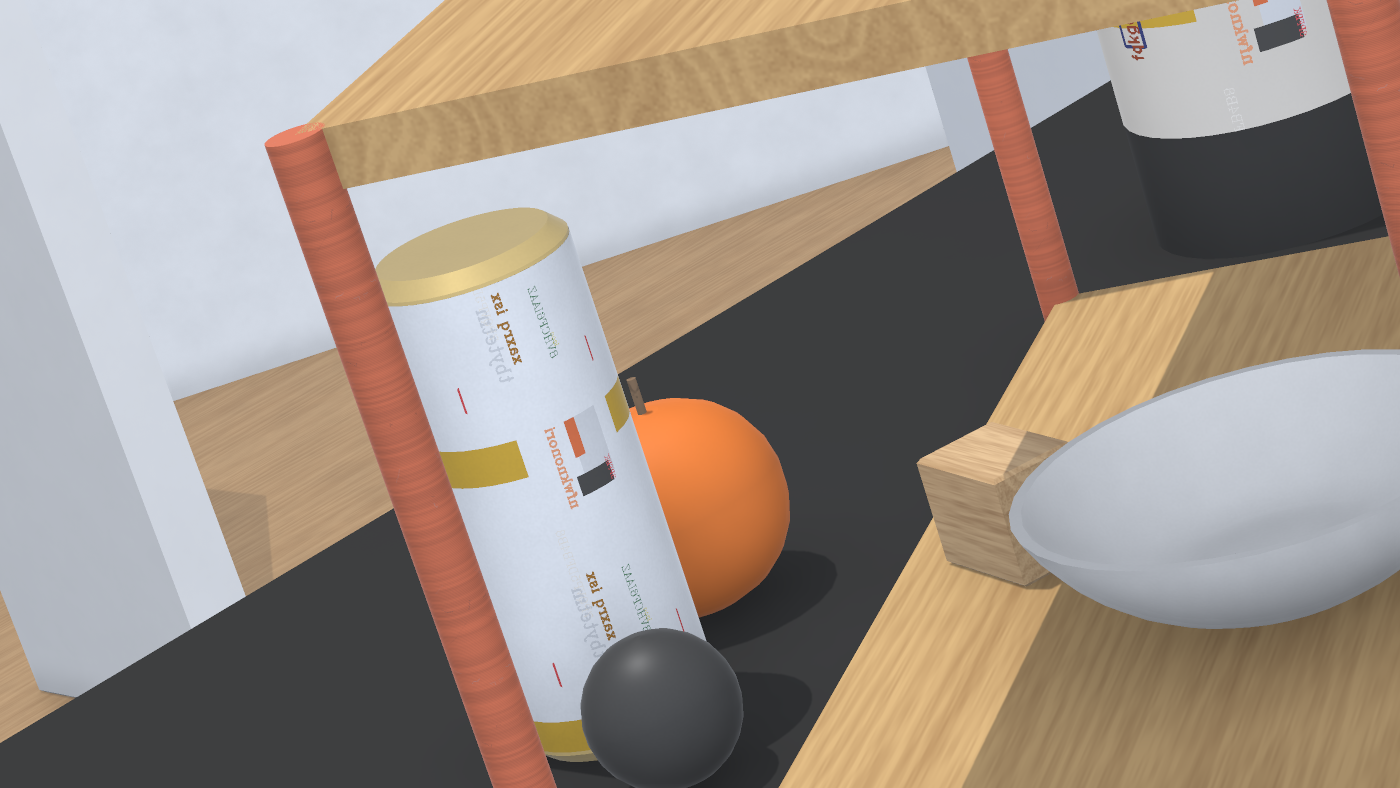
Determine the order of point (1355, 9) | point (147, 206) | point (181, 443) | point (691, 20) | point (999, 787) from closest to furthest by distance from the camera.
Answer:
point (1355, 9), point (691, 20), point (999, 787), point (181, 443), point (147, 206)

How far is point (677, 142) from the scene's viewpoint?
177.33 inches

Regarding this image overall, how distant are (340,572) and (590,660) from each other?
0.221 meters

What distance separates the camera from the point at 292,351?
14.857 ft

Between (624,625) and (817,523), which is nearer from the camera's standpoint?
(624,625)

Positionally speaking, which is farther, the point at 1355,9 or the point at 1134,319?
the point at 1134,319

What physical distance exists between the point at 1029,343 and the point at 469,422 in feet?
0.908

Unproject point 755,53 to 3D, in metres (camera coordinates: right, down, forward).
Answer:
(0.010, -0.062, 0.735)

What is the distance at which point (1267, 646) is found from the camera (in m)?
0.929

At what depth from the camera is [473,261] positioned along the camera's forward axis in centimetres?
97.7

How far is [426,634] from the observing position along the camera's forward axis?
1.138 metres

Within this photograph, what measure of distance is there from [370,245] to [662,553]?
3515 millimetres

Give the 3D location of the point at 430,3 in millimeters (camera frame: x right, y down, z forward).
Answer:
(-297, -430, 4428)

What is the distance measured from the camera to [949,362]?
121.8 centimetres

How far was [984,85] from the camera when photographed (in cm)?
117.7

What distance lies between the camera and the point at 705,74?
0.740 m

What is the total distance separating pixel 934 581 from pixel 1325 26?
0.269m
